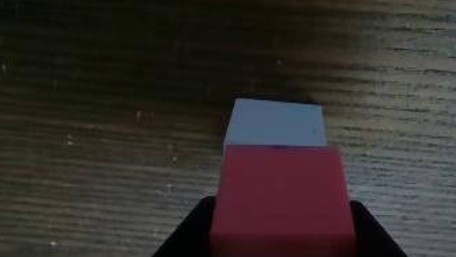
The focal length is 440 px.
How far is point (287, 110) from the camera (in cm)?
12.6
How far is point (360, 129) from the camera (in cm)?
13.3
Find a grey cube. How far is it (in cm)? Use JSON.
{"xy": [275, 123], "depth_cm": 11.8}
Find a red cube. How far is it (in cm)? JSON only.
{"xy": [284, 206], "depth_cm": 8.0}
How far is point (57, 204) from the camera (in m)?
0.144
